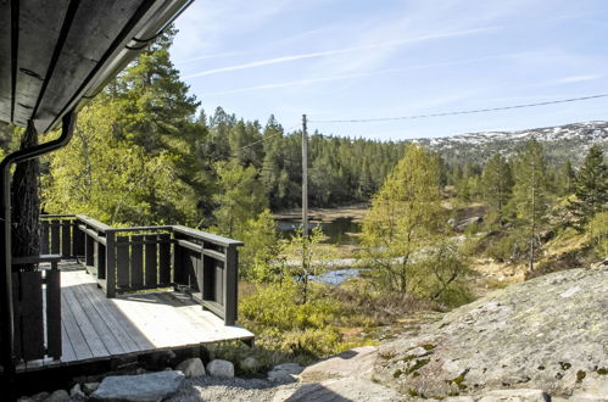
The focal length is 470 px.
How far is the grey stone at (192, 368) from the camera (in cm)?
451.6
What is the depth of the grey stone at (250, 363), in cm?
480.9
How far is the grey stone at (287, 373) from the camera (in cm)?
467.2
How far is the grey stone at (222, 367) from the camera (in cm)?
455.9
